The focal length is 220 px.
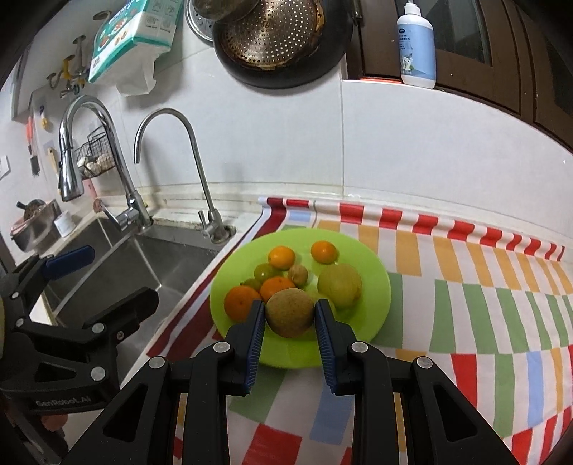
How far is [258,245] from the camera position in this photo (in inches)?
13.11

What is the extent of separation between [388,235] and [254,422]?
0.333m

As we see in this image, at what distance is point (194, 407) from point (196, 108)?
481mm

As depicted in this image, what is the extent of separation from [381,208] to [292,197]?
0.162m

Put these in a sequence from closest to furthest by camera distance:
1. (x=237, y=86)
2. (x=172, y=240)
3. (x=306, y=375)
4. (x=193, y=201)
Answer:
1. (x=306, y=375)
2. (x=237, y=86)
3. (x=172, y=240)
4. (x=193, y=201)

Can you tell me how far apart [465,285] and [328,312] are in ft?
0.894

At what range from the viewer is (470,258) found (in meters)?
0.280

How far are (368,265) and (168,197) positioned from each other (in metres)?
0.528

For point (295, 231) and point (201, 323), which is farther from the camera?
point (295, 231)

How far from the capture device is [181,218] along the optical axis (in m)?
0.487

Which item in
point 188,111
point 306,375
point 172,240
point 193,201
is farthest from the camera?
point 193,201

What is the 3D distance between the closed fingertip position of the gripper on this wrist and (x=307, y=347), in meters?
0.098

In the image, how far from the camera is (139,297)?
0.329ft

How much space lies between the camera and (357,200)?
37.1cm

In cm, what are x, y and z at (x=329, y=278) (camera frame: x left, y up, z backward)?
(-4.3, -3.4, -23.0)

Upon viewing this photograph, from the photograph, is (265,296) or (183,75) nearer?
(265,296)

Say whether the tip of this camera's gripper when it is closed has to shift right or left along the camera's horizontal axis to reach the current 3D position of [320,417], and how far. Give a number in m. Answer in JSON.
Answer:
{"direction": "right", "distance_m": 0.027}

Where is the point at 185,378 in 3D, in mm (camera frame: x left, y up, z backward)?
(38, -48, -63)

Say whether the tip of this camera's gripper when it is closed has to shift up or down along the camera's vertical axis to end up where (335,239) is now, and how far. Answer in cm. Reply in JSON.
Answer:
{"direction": "up", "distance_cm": 4.7}

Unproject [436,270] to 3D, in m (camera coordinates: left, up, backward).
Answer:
(-0.218, -0.036, -0.274)

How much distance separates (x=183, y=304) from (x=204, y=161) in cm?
31.6

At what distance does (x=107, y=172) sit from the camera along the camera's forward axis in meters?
0.590

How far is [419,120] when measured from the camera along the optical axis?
253 millimetres

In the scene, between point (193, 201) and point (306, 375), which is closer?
point (306, 375)

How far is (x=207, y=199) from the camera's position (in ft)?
1.212

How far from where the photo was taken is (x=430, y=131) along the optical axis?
25.6 cm

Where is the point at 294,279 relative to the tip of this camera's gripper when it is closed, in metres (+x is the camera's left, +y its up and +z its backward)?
(-0.005, -0.002, -0.130)
